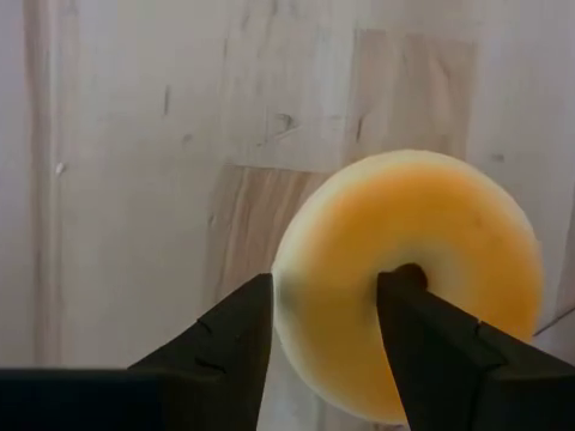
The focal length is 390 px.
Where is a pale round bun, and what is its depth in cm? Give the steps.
Location: (407, 208)
Edges: (288, 354), (513, 201)
Span in the image = sqrt((513 - 288)^2 + (354 - 201)^2) = 272 px
Real span: about 8.2 cm
Depth = focal length * real span / span in the image = 390 * 8.2 / 272 = 11.8 cm
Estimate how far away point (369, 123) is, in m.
0.13
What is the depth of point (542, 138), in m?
0.13
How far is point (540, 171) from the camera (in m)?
0.13
